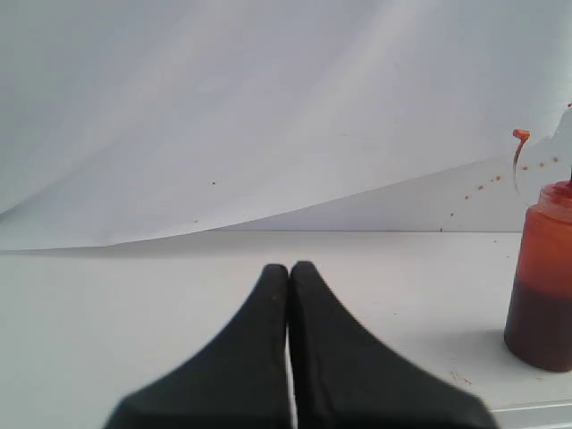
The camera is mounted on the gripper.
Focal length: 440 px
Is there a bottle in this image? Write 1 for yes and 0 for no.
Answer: 1
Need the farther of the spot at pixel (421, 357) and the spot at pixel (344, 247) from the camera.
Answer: spot at pixel (344, 247)
